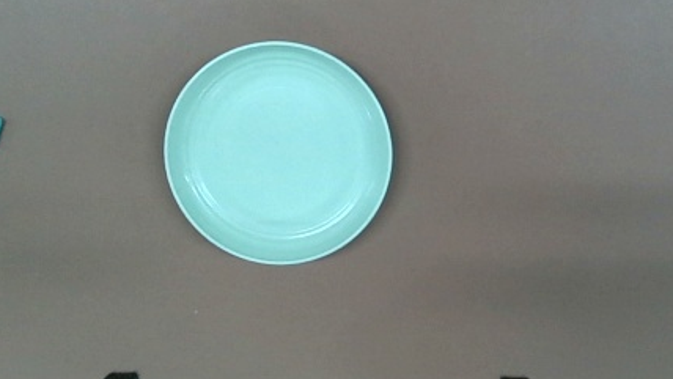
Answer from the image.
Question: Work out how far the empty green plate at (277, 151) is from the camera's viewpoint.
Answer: 55.3 cm.

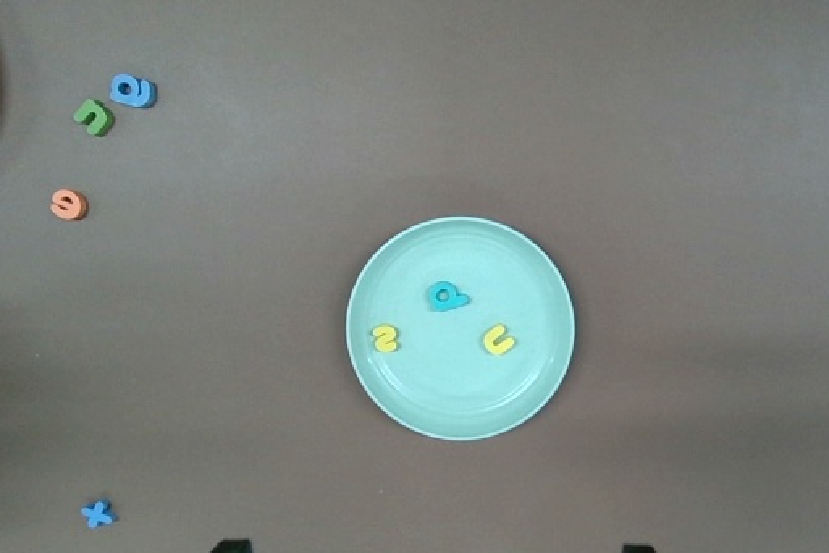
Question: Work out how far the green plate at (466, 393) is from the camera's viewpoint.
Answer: 57.8 cm.

